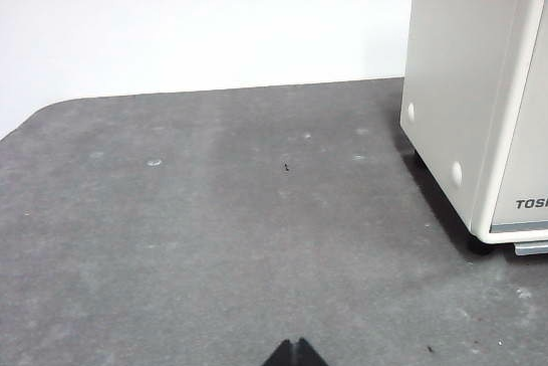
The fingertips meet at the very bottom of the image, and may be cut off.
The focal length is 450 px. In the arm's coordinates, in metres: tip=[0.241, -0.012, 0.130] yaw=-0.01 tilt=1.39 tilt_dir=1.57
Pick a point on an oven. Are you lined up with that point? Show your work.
Oven: at (489, 111)
Where the gripper would land, going straight down: below the picture
Gap right in the picture ≈ 0.115 m
Gap up in the picture ≈ 0.180 m
Picture right, in the arm's axes = (cos(yaw), sin(yaw)) = (cos(-0.01), sin(-0.01)) = (1.000, -0.010)
Picture up, in the arm's axes = (-sin(yaw), cos(yaw)) = (0.010, 1.000)
Move = gap right · picture right + gap up · picture up = 0.115 · (1.000, -0.010) + 0.180 · (0.010, 1.000) = (0.117, 0.179) m
Goal = tip + move = (0.241, -0.012) + (0.117, 0.179) = (0.358, 0.167) m
Distance to move = √(0.117² + 0.179²) = 0.214 m
Lined up (within 0.02 m)? 0.214 ≥ 0.02, so no
